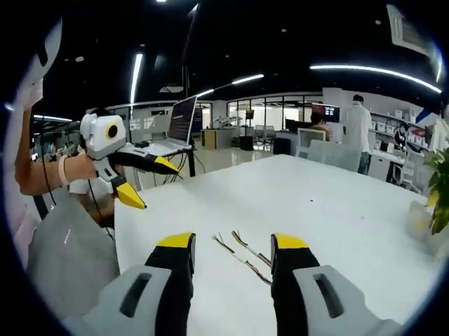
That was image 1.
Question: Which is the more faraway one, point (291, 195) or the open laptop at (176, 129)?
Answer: open laptop at (176, 129)

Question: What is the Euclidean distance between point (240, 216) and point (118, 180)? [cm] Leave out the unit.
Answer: 33.2

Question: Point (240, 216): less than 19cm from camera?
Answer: No.

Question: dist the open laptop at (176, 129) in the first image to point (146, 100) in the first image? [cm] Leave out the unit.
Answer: 574.1

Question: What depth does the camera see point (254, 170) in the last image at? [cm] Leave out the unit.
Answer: 82.0

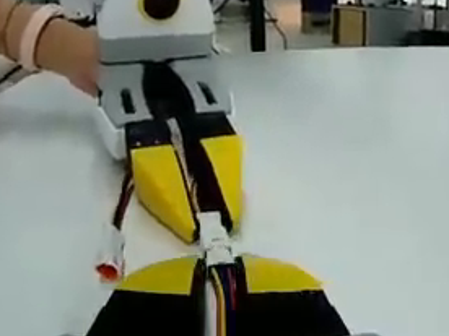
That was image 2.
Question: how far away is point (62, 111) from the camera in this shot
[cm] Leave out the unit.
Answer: 33.4

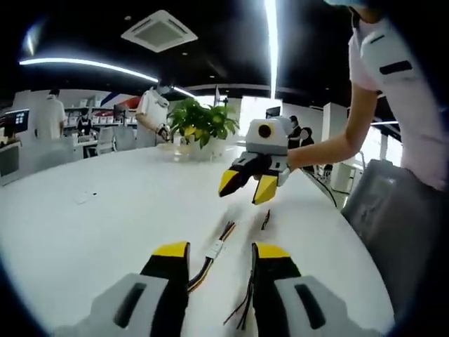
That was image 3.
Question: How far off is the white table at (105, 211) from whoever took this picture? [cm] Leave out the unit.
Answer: 21.4

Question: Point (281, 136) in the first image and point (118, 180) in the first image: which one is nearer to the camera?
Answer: point (118, 180) in the first image

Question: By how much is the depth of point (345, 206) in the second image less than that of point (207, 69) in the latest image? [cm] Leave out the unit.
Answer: 345.0

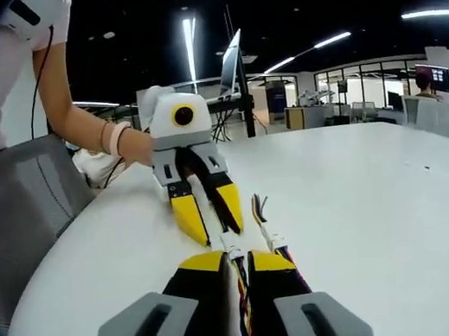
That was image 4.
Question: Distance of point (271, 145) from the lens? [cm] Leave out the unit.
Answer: 47.5

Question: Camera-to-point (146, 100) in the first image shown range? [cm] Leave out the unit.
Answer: 484.4

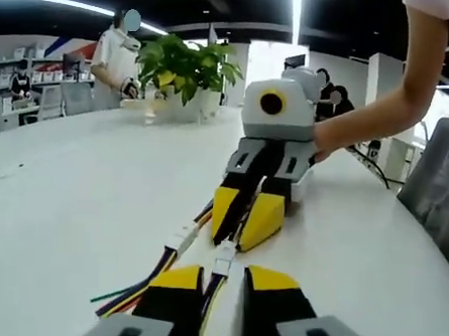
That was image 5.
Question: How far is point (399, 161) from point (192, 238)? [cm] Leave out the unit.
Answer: 407.6

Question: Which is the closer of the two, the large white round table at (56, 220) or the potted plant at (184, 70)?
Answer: large white round table

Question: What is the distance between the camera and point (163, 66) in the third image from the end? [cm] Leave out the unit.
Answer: 326.9

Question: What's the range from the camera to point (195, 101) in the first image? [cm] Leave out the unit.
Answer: 62.3

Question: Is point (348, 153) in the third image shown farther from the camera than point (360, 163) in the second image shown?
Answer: Yes.

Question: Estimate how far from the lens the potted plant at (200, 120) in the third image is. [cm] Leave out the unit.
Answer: 66.7

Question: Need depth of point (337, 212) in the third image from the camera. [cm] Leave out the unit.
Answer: 29.3

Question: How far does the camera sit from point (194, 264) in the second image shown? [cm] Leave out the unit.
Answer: 11.5

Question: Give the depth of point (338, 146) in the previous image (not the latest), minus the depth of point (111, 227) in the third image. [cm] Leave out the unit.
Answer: 20.1

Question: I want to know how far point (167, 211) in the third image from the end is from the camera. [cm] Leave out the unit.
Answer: 26.2

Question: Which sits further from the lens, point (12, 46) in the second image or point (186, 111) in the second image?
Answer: point (12, 46) in the second image

